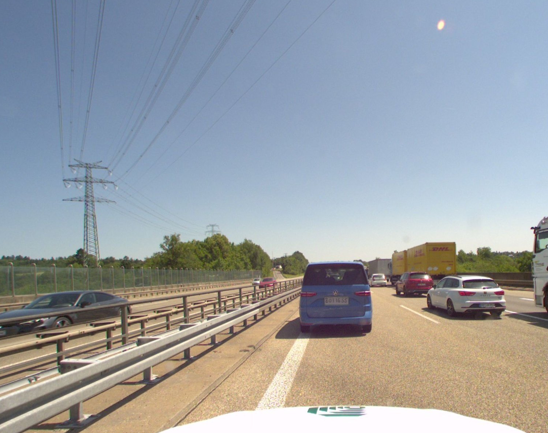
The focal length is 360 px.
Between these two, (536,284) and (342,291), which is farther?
(536,284)

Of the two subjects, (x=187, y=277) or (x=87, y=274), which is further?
(x=187, y=277)

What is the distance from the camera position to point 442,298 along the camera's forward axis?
12.2 m

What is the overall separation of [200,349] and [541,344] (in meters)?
6.85

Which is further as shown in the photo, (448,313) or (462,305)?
(448,313)

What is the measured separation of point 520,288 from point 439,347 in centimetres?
2556

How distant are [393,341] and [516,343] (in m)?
2.58

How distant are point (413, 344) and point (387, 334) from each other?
54.7 inches

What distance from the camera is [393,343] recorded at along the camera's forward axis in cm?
691

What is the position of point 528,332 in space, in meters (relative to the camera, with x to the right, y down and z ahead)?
(6.26, 2.77, 7.57)

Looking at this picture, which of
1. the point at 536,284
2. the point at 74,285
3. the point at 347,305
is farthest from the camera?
the point at 74,285

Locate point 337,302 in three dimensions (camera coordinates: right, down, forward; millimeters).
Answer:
(1615, 2097, 8563)

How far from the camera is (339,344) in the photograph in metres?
7.42

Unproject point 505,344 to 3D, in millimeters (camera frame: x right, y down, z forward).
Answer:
(4815, 2567, 6422)

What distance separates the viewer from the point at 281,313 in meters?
13.0

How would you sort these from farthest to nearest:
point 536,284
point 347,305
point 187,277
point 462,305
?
point 187,277 > point 536,284 > point 462,305 > point 347,305

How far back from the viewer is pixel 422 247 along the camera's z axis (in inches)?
1133

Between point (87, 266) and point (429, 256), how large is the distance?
32.4 m

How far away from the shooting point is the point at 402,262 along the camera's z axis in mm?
37415

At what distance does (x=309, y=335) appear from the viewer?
8.61 meters

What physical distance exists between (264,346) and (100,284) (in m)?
36.5

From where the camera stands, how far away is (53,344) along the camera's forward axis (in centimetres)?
688

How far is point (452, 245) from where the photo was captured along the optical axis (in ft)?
90.5
